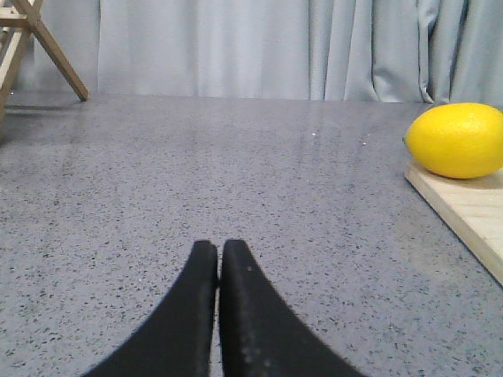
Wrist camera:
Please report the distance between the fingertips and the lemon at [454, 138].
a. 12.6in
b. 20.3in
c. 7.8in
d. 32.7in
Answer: a
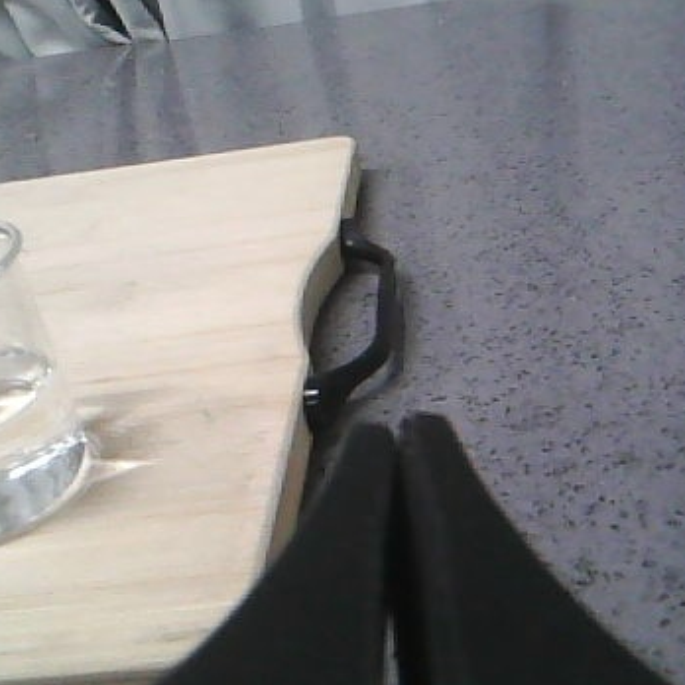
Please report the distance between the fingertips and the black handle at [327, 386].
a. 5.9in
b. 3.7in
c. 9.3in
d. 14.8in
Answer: a
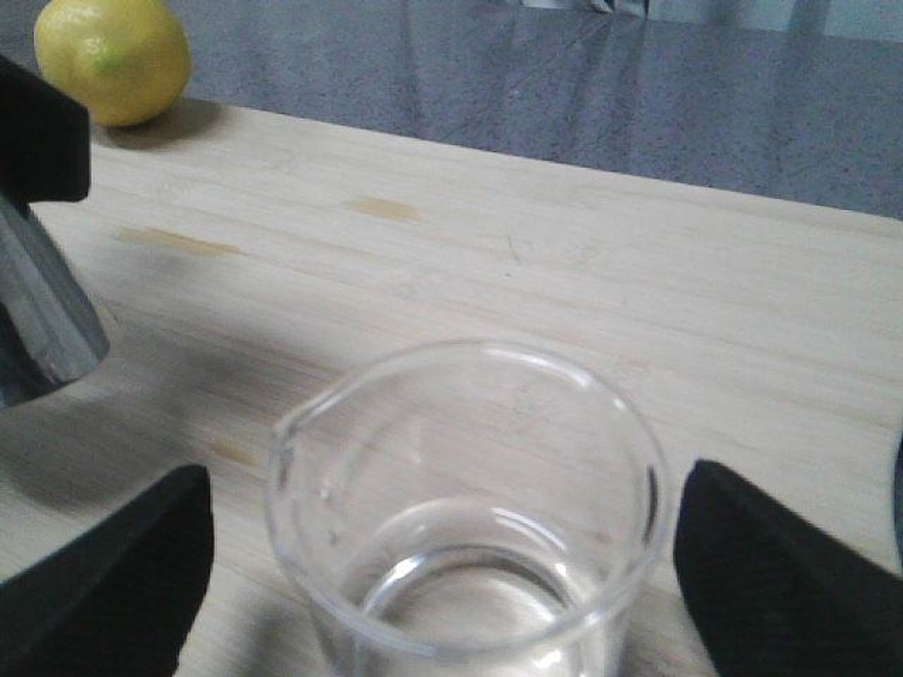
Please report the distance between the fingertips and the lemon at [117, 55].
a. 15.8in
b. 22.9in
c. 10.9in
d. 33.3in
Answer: c
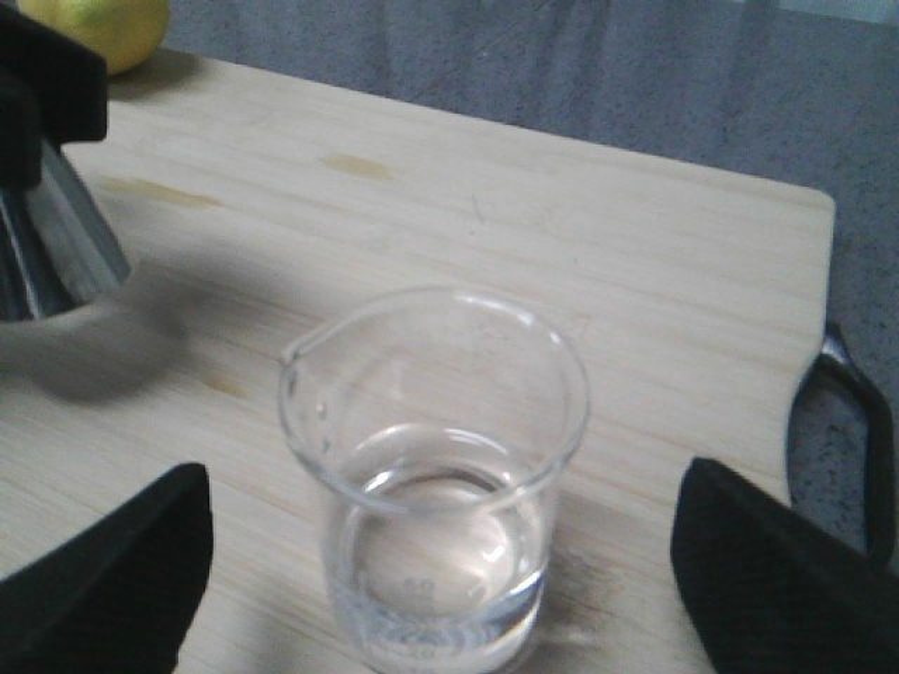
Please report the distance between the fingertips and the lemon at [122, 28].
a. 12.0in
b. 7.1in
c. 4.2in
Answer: a
